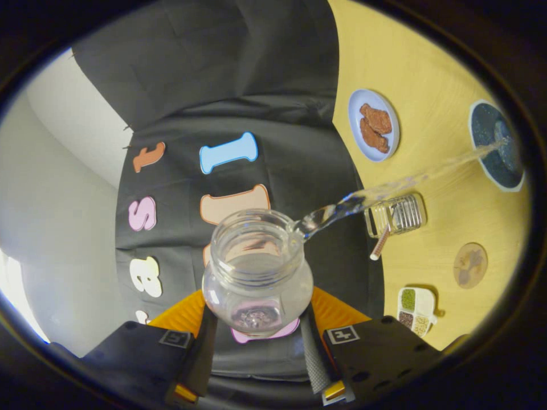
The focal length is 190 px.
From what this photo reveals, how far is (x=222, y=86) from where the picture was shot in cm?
77.1

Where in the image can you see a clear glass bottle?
(258, 273)

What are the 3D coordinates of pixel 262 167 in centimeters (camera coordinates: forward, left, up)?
(79.5, 4.7, 18.6)

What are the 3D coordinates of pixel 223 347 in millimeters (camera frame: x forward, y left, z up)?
(562, 207, -713)

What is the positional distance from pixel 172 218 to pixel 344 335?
86.9cm

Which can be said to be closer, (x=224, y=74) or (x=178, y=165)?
(x=224, y=74)

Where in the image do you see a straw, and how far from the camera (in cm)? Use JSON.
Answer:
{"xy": [382, 243], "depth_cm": 29.5}

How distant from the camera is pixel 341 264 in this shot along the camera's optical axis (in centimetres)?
61.2

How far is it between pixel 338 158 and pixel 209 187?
578 millimetres

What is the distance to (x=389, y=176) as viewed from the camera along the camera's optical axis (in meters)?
0.389

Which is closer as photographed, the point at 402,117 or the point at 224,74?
the point at 402,117

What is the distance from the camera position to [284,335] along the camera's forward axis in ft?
1.797

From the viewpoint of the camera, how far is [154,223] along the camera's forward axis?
0.787m

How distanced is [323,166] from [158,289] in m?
0.990

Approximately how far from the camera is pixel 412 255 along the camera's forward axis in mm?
310

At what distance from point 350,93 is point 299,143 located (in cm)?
38.2

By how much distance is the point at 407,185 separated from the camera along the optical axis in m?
0.318

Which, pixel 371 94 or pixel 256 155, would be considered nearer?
pixel 371 94

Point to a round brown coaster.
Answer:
(470,265)

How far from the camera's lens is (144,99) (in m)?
0.741

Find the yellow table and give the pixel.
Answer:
(437, 74)
